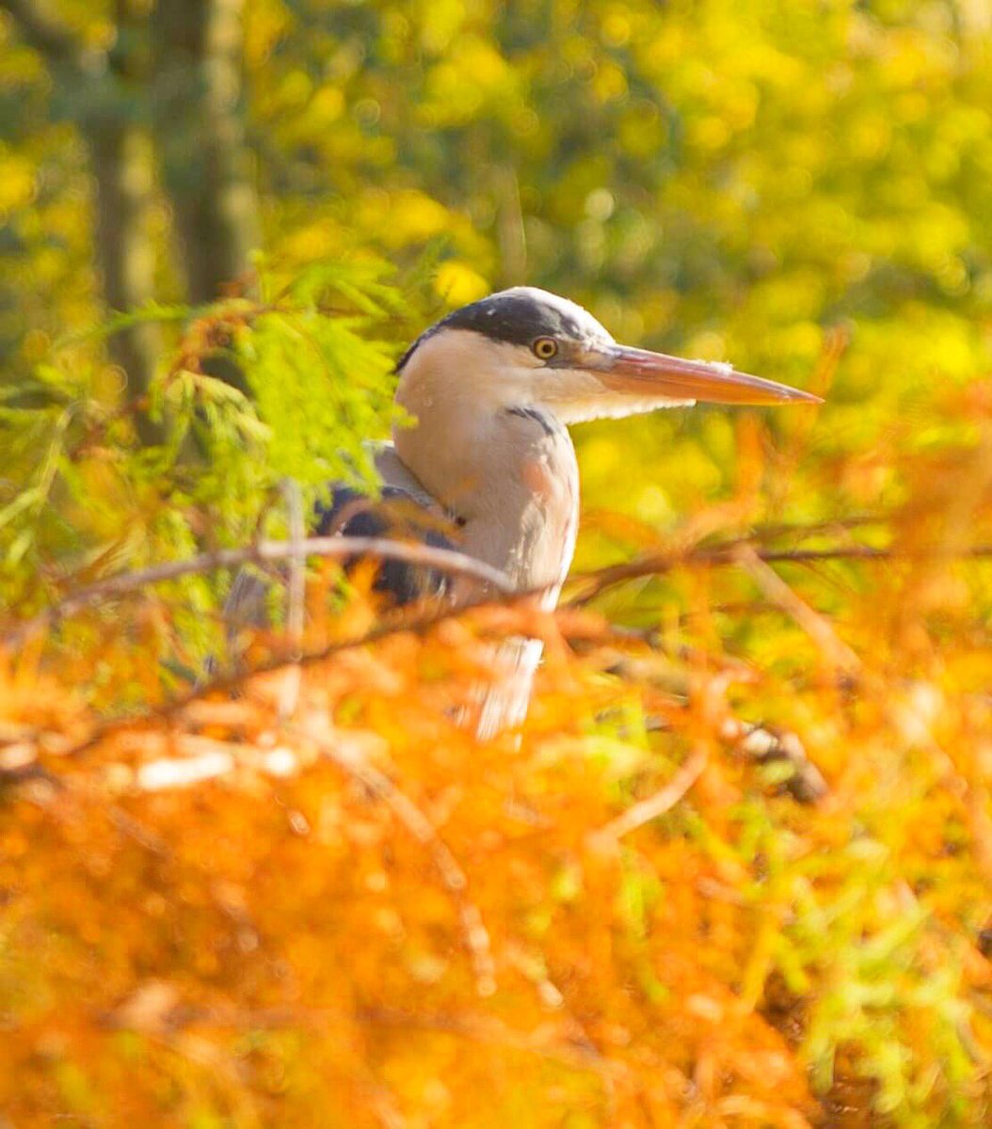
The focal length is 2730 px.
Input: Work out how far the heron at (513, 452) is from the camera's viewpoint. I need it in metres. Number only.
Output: 1.27
